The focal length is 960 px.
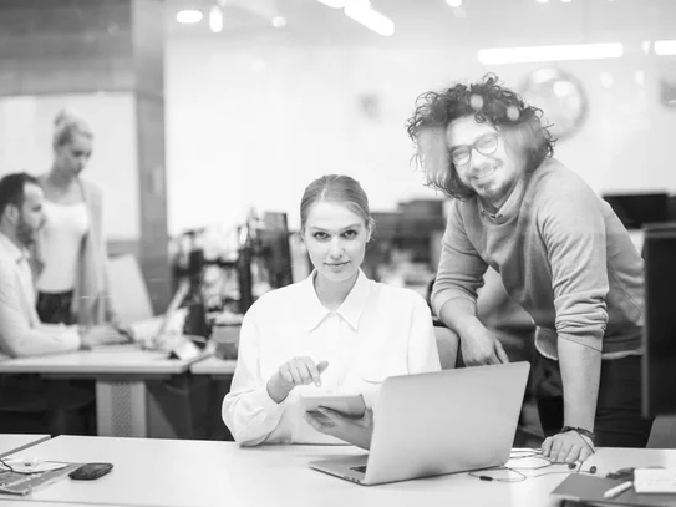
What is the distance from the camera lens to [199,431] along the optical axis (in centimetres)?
459

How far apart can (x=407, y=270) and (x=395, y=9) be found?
1.53 m

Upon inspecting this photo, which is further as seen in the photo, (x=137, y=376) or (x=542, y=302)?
(x=137, y=376)

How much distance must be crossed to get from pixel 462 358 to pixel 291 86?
2190mm

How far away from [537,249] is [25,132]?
10.7ft

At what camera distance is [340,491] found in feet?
6.97

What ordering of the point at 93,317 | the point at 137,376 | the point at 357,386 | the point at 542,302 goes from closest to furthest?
the point at 357,386
the point at 542,302
the point at 137,376
the point at 93,317

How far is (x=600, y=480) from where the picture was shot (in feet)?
6.89

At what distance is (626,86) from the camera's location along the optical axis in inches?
171

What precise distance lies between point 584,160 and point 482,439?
227 centimetres

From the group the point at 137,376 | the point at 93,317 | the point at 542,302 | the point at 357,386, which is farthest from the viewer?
the point at 93,317

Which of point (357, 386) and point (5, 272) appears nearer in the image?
point (357, 386)

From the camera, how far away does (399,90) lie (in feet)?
14.7

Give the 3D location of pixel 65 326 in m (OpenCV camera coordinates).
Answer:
(-1.37, 0.37, 4.84)

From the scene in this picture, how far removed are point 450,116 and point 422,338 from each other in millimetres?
1227

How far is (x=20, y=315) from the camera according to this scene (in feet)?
15.2

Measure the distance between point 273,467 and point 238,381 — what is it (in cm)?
39

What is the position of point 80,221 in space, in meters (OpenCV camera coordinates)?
(-1.38, -0.17, 5.16)

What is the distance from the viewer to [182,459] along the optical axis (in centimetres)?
246

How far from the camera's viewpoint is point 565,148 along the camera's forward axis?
13.4ft

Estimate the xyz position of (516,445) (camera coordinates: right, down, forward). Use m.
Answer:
(0.63, 0.68, 3.44)

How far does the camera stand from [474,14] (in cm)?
441

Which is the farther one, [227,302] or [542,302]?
[227,302]
